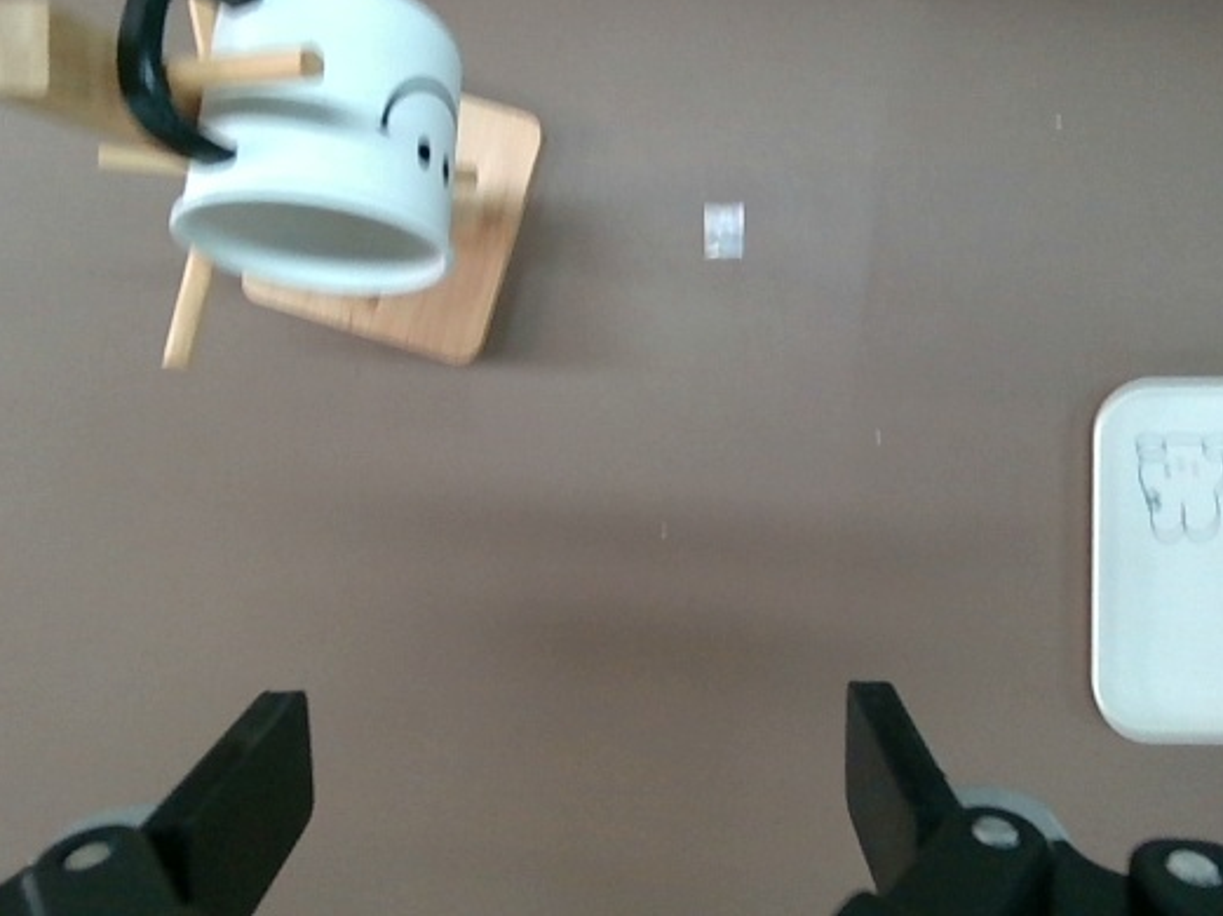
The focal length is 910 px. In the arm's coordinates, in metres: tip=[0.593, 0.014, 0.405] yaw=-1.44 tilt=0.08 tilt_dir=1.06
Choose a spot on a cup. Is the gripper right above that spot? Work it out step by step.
Cup: at (325, 135)
Where the gripper would land: (670, 436)
Error right in the image ~ -0.096 m
Error up in the image ~ 0.132 m
Image right, in the arm's axes = (cos(yaw), sin(yaw)) = (cos(-1.44), sin(-1.44)) = (0.130, -0.991)
Image up, in the arm's axes = (-sin(yaw), cos(yaw)) = (0.991, 0.130)
Move = error right * image right + error up * image up = -0.096 * (0.130, -0.991) + 0.132 * (0.991, 0.130) = (0.118, 0.112) m
New position = tip + move = (0.593, 0.014) + (0.118, 0.112) = (0.711, 0.126) m
Length of the move = sqrt(0.118**2 + 0.112**2) = 0.163 m
Lined up (within 0.02 m)? 0.163 >= 0.02, so no
